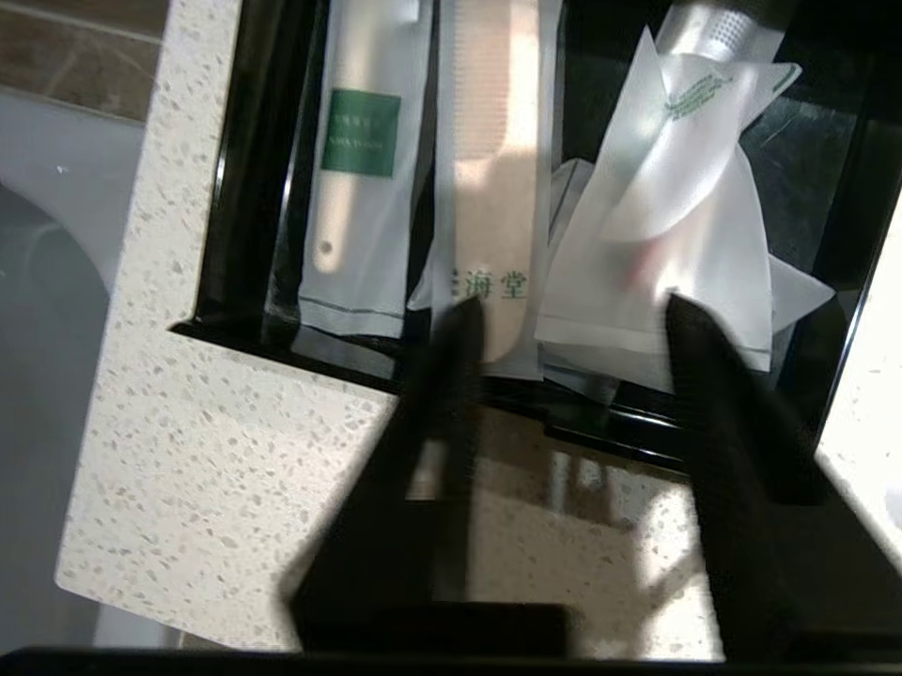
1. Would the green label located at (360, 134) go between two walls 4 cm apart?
yes
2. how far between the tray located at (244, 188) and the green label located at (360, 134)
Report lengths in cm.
approx. 4.6 cm
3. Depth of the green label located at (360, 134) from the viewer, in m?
approx. 0.213 m
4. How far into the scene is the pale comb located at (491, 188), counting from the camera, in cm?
approx. 19.9 cm
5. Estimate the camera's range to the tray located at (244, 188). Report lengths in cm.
approx. 21.6 cm
